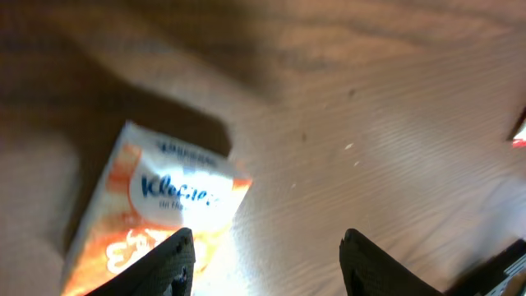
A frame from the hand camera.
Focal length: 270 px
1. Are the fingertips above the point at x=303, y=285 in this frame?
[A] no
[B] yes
B
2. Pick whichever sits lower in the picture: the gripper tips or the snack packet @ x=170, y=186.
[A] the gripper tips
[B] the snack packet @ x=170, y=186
A
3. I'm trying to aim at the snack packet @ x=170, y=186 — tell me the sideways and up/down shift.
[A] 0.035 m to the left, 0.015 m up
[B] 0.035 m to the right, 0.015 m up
A
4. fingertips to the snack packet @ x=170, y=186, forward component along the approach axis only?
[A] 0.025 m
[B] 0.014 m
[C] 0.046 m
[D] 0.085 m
B
